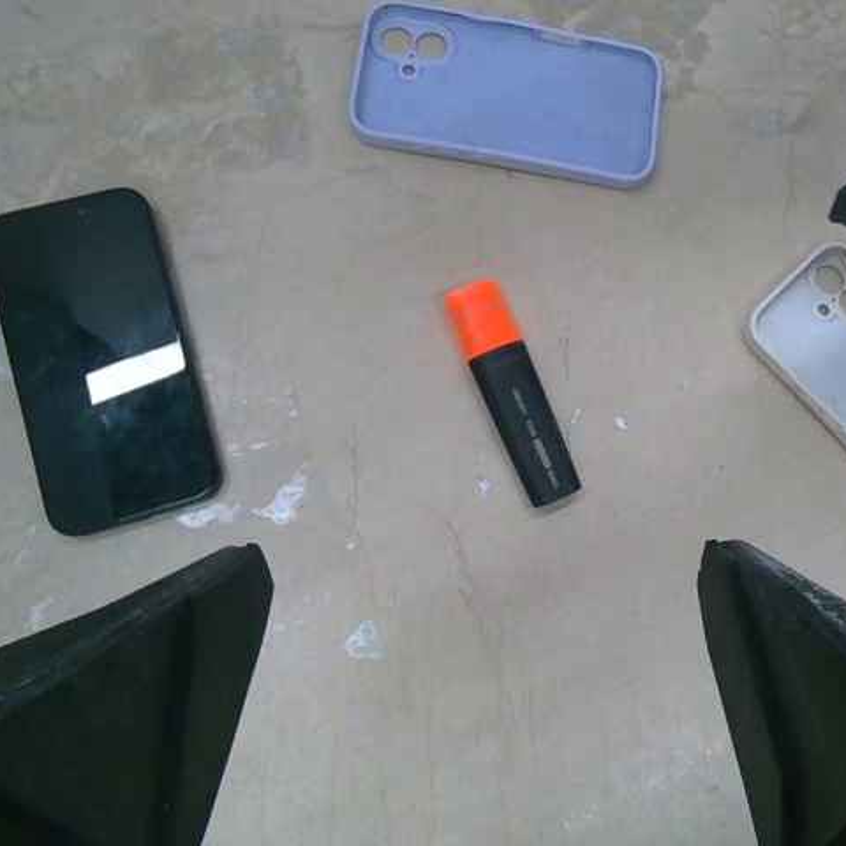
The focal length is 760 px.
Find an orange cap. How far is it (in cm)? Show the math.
Location: (485, 326)
Opposite edges: (468, 286), (494, 348)
Apparent size = √((494 − 468)² + (348 − 286)²) = 67 px
Real size ≈ 3.1 cm
Distance = focal length × real size ÷ apparent size = 760 × 3.1 ÷ 67 = 35.2 cm
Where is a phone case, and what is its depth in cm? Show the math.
Location: (501, 92)
Opposite edges: (357, 68), (658, 120)
Apparent size = √((658 − 357)² + (120 − 68)²) = 305 px
Real size ≈ 15.2 cm
Distance = focal length × real size ÷ apparent size = 760 × 15.2 ÷ 305 = 37.9 cm
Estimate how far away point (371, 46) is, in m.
0.373
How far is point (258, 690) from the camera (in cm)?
31.5
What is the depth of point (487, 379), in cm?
33.9
